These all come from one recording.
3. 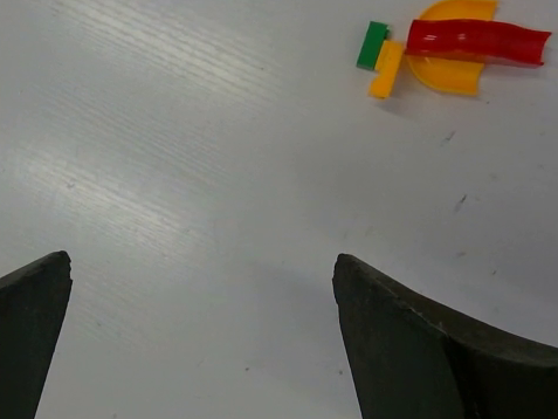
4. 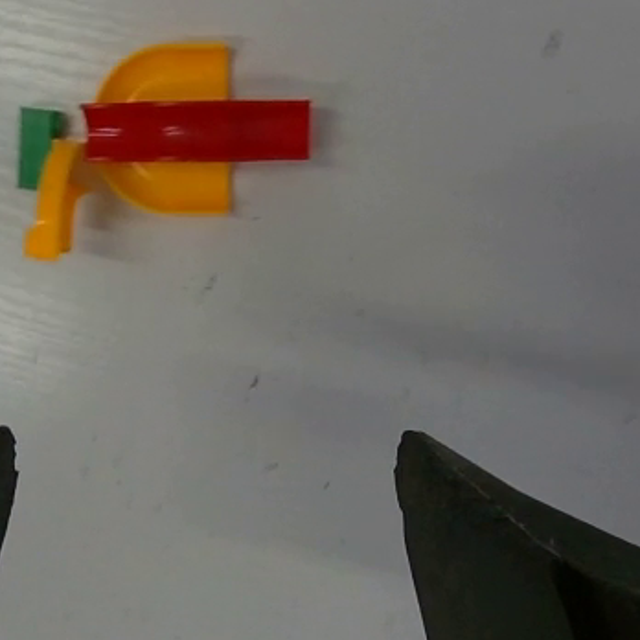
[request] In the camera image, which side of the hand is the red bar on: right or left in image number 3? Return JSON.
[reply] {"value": "right"}
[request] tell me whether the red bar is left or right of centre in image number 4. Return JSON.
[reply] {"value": "left"}
